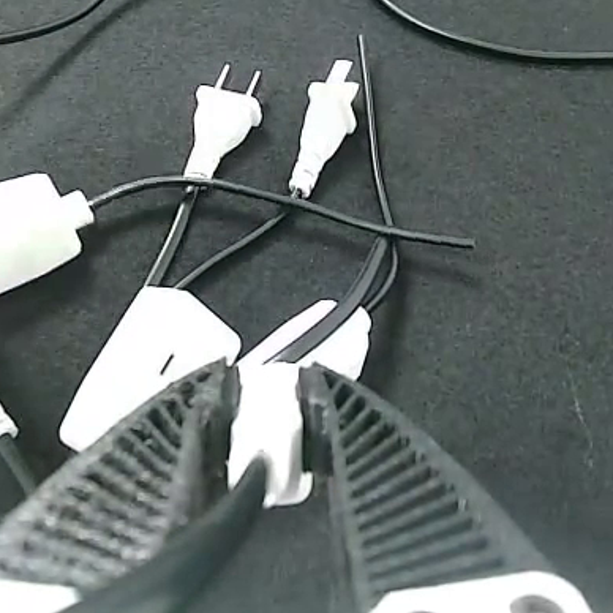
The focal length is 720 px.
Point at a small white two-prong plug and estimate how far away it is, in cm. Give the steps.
Pixel: (228, 116)
Edges: (195, 118), (255, 127)
Size in the image = √((255 − 195)² + (127 − 118)²) = 61 px
Real size ≈ 2.1 cm
Depth = focal length × real size ÷ size in the image = 720 × 2.1 ÷ 61 = 24.8 cm
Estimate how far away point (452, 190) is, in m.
0.247
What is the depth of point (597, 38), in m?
0.282
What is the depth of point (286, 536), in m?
0.190
